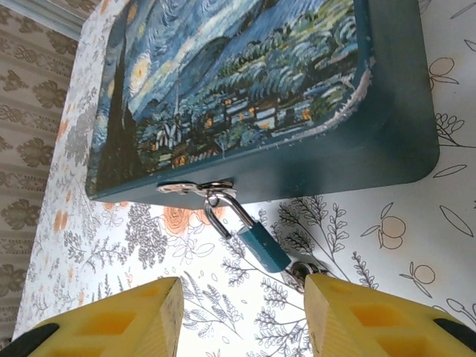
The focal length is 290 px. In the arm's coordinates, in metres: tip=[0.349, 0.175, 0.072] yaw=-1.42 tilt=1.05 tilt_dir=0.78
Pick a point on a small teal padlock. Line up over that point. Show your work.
Small teal padlock: at (253, 234)
Going straight down, the gripper lands at: (333, 285)
Gap right in the image ≈ -0.019 m
Gap up in the image ≈ 0.022 m
Image right, in the arm's axes = (cos(yaw), sin(yaw)) = (cos(-1.42), sin(-1.42)) = (0.150, -0.989)
Image up, in the arm's axes = (-sin(yaw), cos(yaw)) = (0.989, 0.150)
Move = gap right * image right + gap up * image up = -0.019 * (0.150, -0.989) + 0.022 * (0.989, 0.150) = (0.019, 0.022) m
Goal = tip + move = (0.349, 0.175) + (0.019, 0.022) = (0.368, 0.197) m
Distance to move = sqrt(0.019^2 + 0.022^2) = 0.029 m
Lined up to begin with (within 0.02 m)? 0.029 >= 0.02, so no
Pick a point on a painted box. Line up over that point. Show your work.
Painted box: at (281, 98)
Going straight down, the gripper lands at: (333, 285)
Gap right in the image ≈ 0.033 m (measured in the arm's xy plane; from this camera angle, the point appears left of the landing spot)
Gap up in the image ≈ 0.047 m
Image right, in the arm's axes = (cos(yaw), sin(yaw)) = (cos(-1.42), sin(-1.42)) = (0.150, -0.989)
Image up, in the arm's axes = (-sin(yaw), cos(yaw)) = (0.989, 0.150)
Move = gap right * image right + gap up * image up = 0.033 * (0.150, -0.989) + 0.047 * (0.989, 0.150) = (0.051, -0.026) m
Goal = tip + move = (0.349, 0.175) + (0.051, -0.026) = (0.400, 0.149) m
Distance to move = sqrt(0.051^2 + (-0.026)^2) = 0.057 m
Lined up to begin with (within 0.02 m)? 0.057 >= 0.02, so no
